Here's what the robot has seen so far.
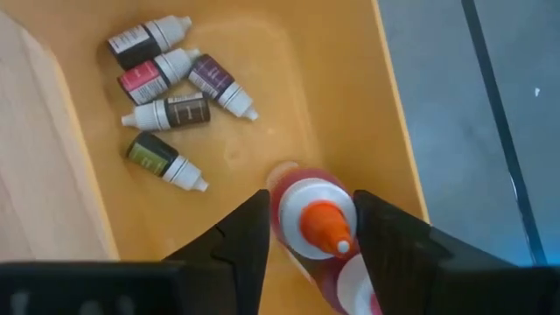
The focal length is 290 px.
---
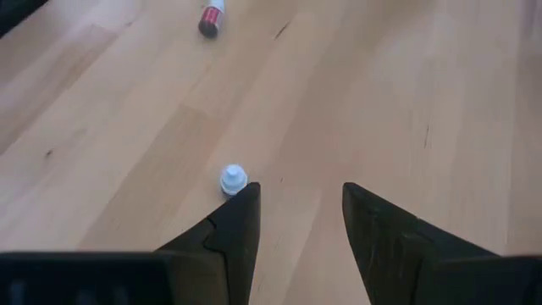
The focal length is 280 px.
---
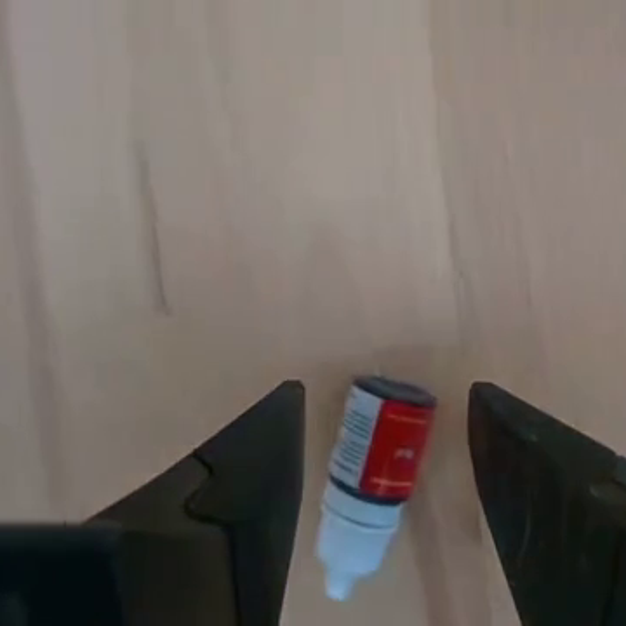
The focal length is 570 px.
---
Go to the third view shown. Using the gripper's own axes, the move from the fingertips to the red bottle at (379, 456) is 0 cm to the left, 1 cm down and 0 cm back.
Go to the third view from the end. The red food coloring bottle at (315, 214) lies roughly 2 cm from the fingertips.
